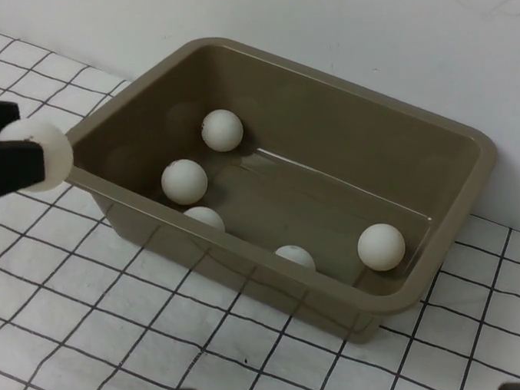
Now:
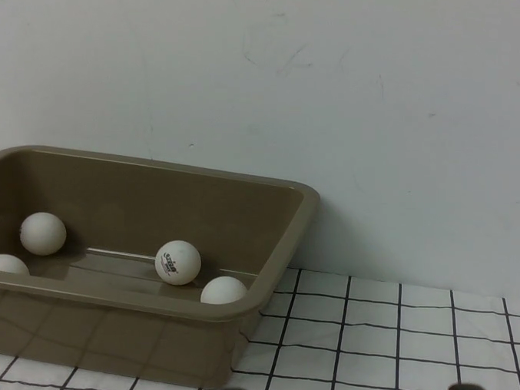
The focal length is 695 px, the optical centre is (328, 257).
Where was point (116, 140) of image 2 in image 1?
[301, 50]
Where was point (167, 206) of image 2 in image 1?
[341, 129]
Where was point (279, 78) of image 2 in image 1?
[483, 25]
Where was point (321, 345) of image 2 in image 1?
[466, 311]
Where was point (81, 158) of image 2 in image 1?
[265, 66]
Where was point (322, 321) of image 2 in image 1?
[471, 281]
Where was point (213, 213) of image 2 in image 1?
[385, 145]
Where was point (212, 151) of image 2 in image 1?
[396, 81]
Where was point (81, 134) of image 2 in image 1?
[268, 38]
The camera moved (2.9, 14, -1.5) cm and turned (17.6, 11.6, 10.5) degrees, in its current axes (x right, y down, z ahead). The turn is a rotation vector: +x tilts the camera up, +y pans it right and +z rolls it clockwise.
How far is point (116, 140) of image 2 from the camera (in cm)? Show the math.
Same point in image 1: (301, 50)
Lens distortion: small
With the camera's turn undone = (301, 50) rotated by (-17.6, -11.6, -10.5) degrees = (143, 287)
Disparity in y = 287 − 140 = 147 px
Pixels from centre = 287 − 257 = 30 px
Depth = (focal length × move down − pixels from centre × move ahead) / disparity = (695 × 14 − 30 × (-1.5)) / 147 = (9730 − (-45)) / 147 = 9775 / 147 = 66.5 cm
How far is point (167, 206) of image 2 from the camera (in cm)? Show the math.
Same point in image 1: (341, 129)
Lens distortion: small
With the camera's turn undone = (341, 129) rotated by (-17.6, -11.6, -10.5) degrees = (195, 356)
Disparity in y = 356 − 206 = 150 px
Pixels from centre = 356 − 257 = 99 px
Depth = (focal length × move down − pixels from centre × move ahead) / disparity = (695 × 14 − 99 × (-1.5)) / 150 = (9730 − (-148.5)) / 150 = 9878.5 / 150 = 65.9 cm
